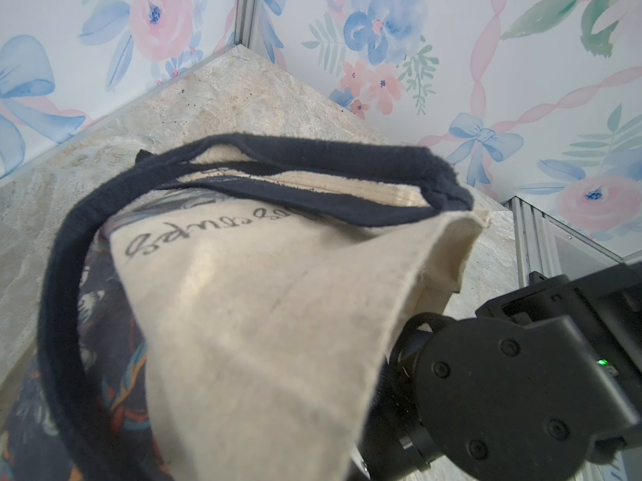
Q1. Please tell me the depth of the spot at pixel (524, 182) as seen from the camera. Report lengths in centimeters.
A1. 65.0

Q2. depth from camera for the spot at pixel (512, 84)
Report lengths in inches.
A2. 21.4

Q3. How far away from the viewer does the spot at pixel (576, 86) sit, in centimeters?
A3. 52.0

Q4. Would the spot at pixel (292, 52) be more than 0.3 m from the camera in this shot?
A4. Yes.

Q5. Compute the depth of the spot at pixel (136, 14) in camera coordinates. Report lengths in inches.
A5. 14.5

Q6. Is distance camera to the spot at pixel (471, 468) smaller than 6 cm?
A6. No.

